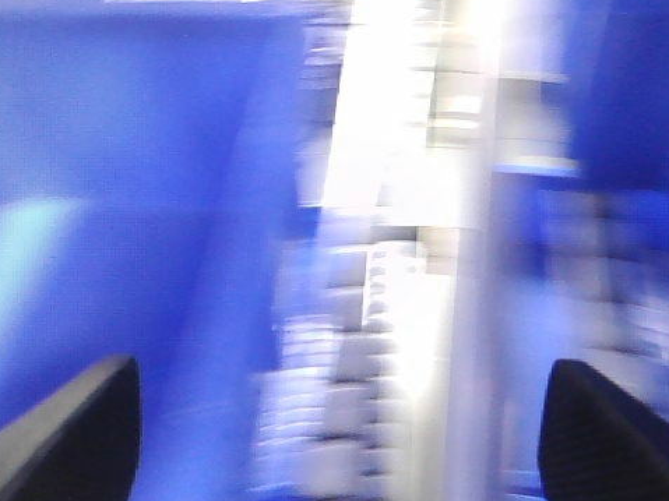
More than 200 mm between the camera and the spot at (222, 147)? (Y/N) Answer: Y
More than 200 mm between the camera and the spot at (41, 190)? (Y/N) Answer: Y
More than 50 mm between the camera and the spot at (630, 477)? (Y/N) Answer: Y
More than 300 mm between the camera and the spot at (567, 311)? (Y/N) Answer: Y
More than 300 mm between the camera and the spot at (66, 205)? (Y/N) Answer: Y
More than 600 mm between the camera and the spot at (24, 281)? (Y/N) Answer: N
